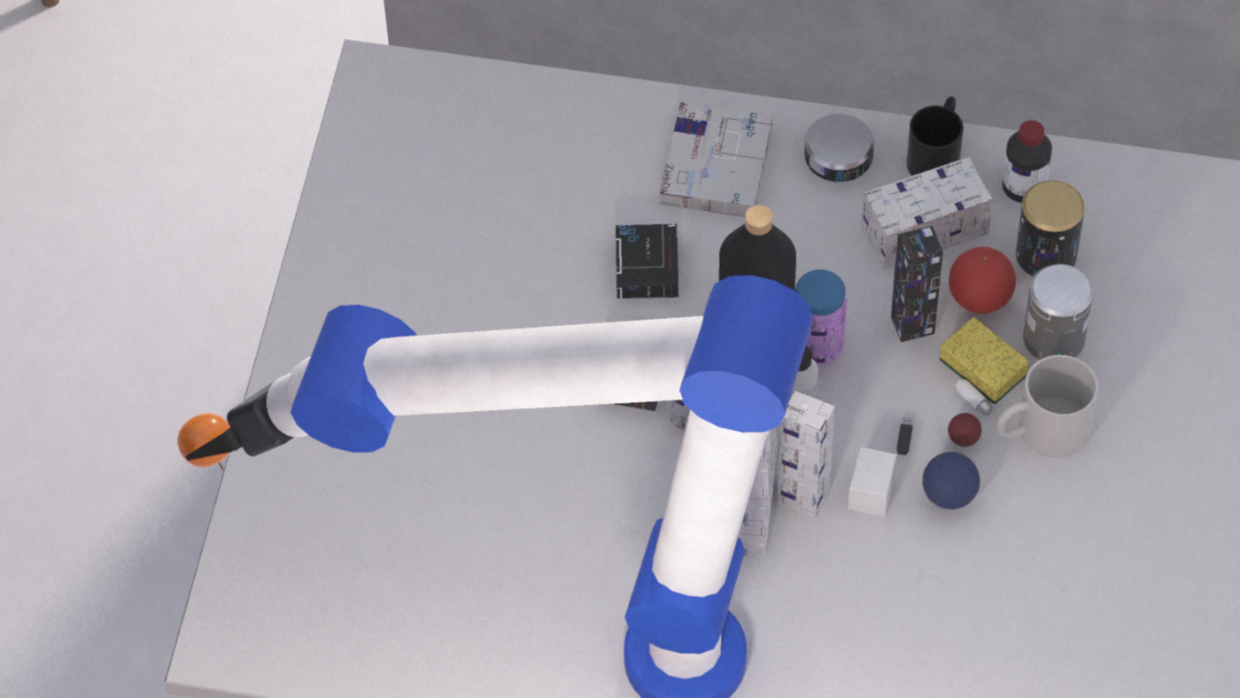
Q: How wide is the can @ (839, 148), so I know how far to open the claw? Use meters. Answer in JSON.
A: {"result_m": 0.08}
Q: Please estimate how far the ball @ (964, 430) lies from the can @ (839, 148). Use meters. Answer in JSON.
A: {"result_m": 0.43}
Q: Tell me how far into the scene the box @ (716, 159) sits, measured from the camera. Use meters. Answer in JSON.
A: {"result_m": 4.46}
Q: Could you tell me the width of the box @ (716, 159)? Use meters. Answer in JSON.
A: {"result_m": 0.12}
